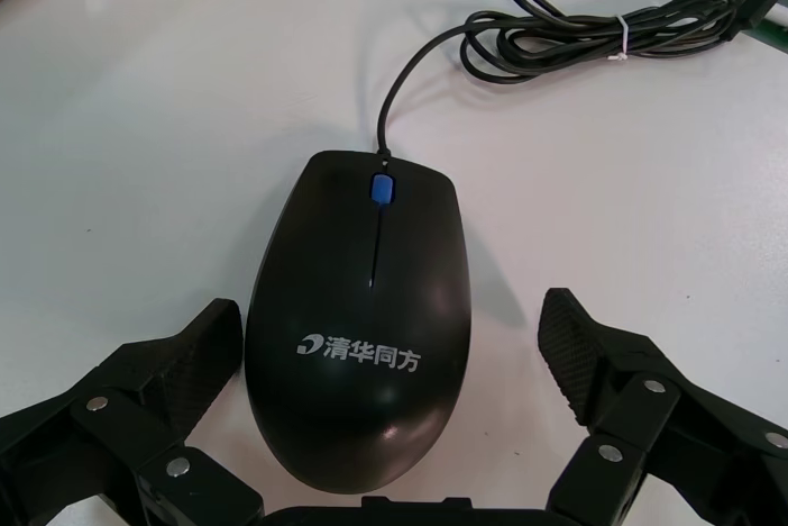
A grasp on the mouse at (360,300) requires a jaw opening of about 0.06m.
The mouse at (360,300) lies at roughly 0.12m from the camera.
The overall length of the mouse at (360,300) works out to 0.10m.
